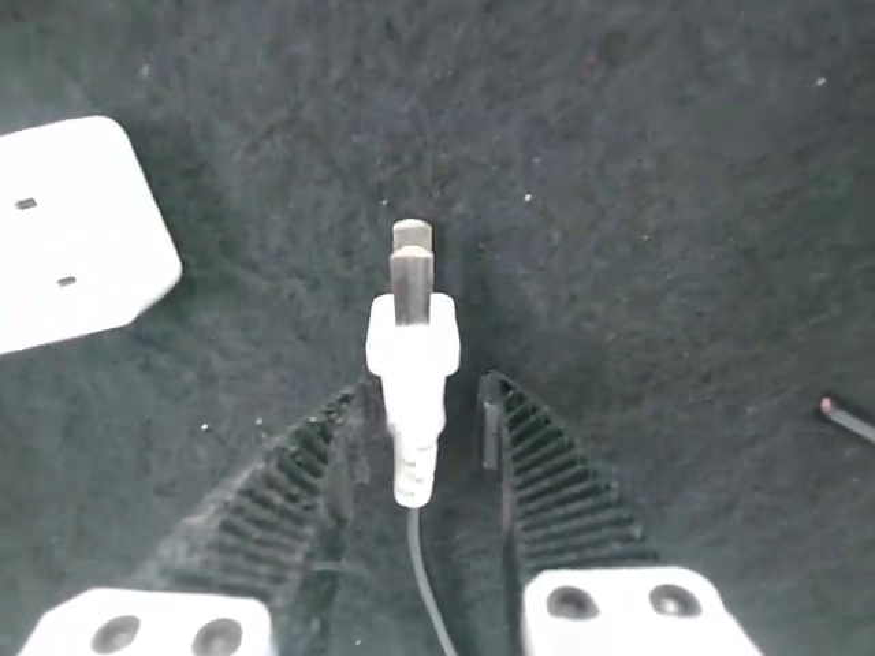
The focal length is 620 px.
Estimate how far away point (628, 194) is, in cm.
10.6
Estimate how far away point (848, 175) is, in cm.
10.4
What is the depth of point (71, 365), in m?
0.123
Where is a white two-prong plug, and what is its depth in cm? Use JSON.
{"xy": [412, 343], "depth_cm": 10.2}
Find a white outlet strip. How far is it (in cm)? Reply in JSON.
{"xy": [69, 233], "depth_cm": 9.4}
